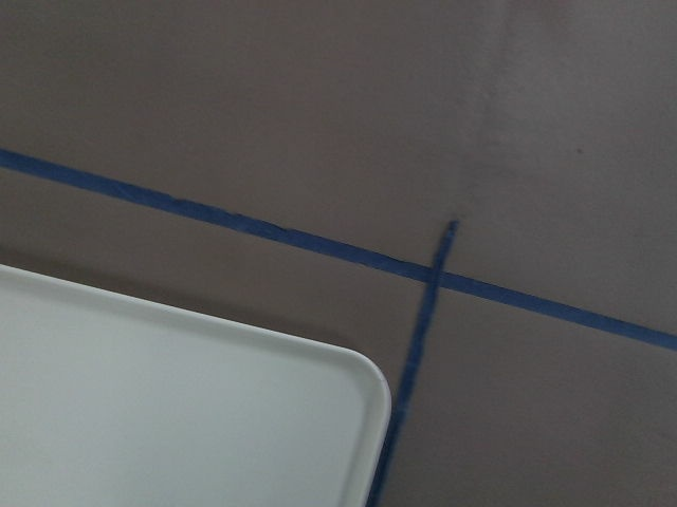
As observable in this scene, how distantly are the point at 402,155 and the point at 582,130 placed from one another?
0.127 meters

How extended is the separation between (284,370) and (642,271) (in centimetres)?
24.6

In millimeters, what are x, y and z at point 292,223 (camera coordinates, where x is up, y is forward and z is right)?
(20, 295, -28)

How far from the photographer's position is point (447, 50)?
31.9 centimetres

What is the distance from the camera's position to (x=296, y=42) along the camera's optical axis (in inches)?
11.97

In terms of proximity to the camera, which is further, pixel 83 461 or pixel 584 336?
pixel 584 336

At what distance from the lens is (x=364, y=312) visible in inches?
11.68

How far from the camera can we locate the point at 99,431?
0.874 feet

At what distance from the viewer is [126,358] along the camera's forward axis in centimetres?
27.1

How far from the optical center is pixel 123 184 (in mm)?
281

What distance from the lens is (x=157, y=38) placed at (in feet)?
0.954

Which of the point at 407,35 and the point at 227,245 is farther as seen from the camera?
the point at 407,35

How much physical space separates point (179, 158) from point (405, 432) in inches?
8.27

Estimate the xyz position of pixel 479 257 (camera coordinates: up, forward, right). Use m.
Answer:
(-0.001, 0.312, 0.089)

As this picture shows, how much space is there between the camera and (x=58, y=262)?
272mm

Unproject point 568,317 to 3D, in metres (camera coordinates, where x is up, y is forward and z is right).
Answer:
(-0.040, 0.318, 0.149)

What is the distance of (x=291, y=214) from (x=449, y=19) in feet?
0.546

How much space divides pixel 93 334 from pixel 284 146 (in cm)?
15.2

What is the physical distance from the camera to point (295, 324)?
29.0 centimetres

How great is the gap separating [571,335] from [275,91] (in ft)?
0.797

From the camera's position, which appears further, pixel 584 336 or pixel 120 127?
pixel 584 336
